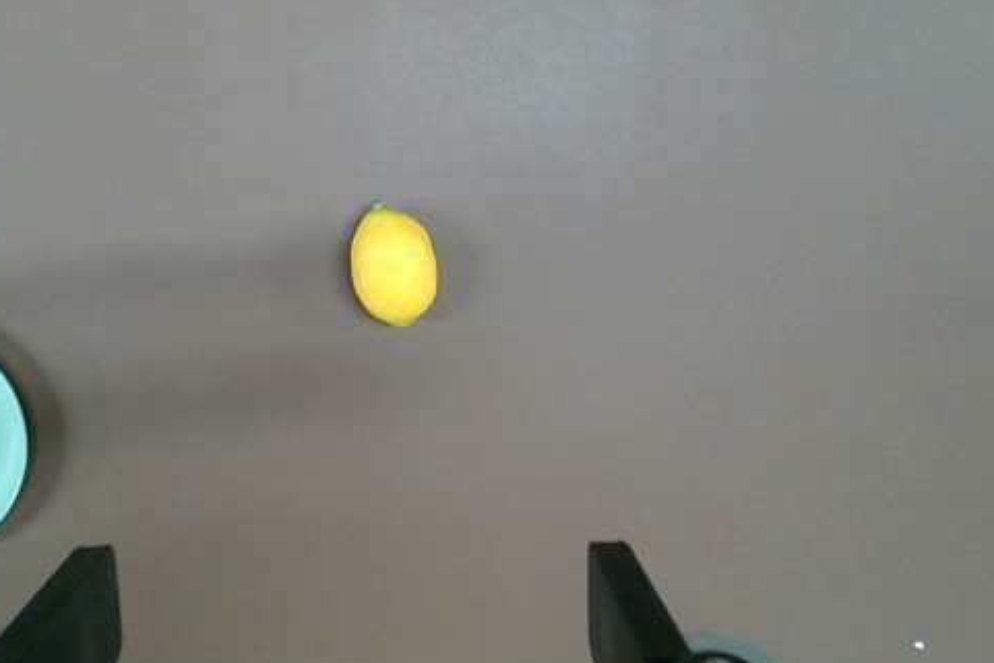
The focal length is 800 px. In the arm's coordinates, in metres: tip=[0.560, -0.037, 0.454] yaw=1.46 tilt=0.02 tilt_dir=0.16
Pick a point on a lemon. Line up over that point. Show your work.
Lemon: at (395, 275)
Going straight down, the gripper lands at: (384, 275)
Offset right in the picture: about 0.007 m
Offset up in the picture: about -0.001 m
Picture right, in the arm's axes = (cos(yaw), sin(yaw)) = (cos(1.46), sin(1.46)) = (0.111, 0.994)
Picture up, in the arm's axes = (-sin(yaw), cos(yaw)) = (-0.994, 0.111)
Move = offset right * picture right + offset up * picture up = 0.007 * (0.111, 0.994) + (-0.001) * (-0.994, 0.111) = (0.002, 0.007) m
Target = tip + move = (0.560, -0.037) + (0.002, 0.007) = (0.562, -0.030) m
Length of the move = sqrt(0.002^2 + 0.007^2) = 0.007 m
Lined up to begin with (within 0.02 m)? 0.007 < 0.02, so yes
